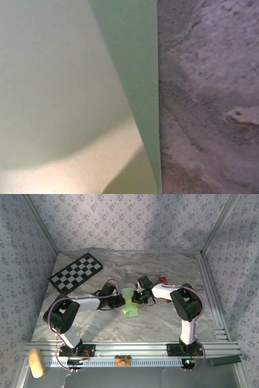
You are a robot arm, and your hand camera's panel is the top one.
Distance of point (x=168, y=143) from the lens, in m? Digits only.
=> 0.072
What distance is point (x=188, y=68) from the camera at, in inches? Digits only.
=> 2.5
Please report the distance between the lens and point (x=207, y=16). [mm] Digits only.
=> 60
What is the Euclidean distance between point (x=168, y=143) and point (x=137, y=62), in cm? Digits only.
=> 2.1
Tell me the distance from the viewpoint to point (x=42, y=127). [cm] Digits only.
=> 9.0
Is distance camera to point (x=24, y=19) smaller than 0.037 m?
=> Nope.
